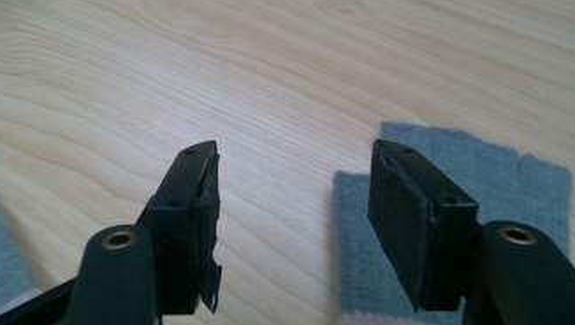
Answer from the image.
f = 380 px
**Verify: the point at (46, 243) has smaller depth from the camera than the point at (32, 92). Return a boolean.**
True

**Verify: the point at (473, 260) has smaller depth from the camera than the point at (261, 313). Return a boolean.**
True

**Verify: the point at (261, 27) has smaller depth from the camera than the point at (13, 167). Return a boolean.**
False

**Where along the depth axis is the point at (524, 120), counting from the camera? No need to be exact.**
224 mm.

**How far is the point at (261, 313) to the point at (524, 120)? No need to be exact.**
181 mm.

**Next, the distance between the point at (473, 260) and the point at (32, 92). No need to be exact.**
247 mm.

